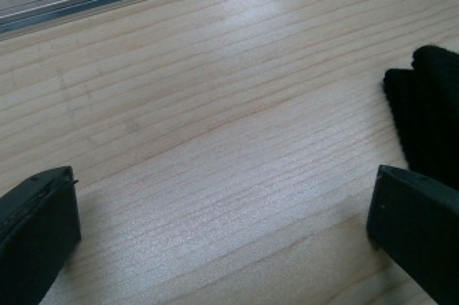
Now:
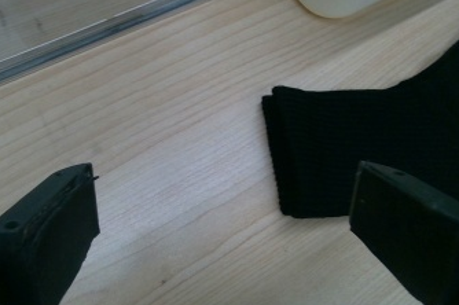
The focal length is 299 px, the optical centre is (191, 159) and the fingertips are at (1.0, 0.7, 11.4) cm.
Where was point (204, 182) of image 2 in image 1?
[297, 188]
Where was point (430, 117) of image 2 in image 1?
out of view
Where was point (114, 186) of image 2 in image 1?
[153, 181]
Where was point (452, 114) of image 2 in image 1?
out of view
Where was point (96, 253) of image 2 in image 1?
[112, 289]
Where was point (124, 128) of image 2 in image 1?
[175, 100]
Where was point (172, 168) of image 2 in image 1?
[246, 163]
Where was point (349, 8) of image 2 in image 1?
out of view
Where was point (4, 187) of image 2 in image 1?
out of view
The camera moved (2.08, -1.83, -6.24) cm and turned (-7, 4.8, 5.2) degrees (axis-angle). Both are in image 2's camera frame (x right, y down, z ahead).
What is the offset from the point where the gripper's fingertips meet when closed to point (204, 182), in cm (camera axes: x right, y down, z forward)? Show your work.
Match in image 1: (297, 188)
Lens distortion: small
Without the rotation = (297, 188) rotated by (7, -4.8, -5.2) degrees = (270, 143)
Disparity in x = 270 - 204 = 66 px
Pixels from centre = 270 - 191 = 79 px
Depth = (focal length × move right - pixels from centre × move ahead) / disparity = (299 × 2.08 - 79 × (-6.24)) / 66 = (621.92 - (-492.96)) / 66 = 1114.88 / 66 = 16.9 cm
Right of the camera = (x - centre x) × depth / focal length = (204 - 191) × 16.9 / 299 = 0.7 cm
Down from the camera = (y - centre y) × depth / focal length = (182 - 159) × 16.9 / 299 = 1.3 cm
Offset = (right, down, depth) - fingertips = (0.7, 1.3, 16.9) - (1.0, 0.7, 11.4) = (-0.3, 0.6, 5.5) cm
Would the fingertips close on that exact spot? no
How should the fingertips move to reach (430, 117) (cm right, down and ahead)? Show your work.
Match in image 1: out of view, so can't triangulate
Depth by eye ≈ 18.5 cm
Right of the camera ≈ 15.0 cm
Down from the camera ≈ -2.6 cm
Offset = (right, down, depth) - fingertips = (15.0, -2.6, 18.5) - (1.0, 0.7, 11.4) = (14.0, -3.3, 7.1) cm
Would the fingertips close on that exact spot? no
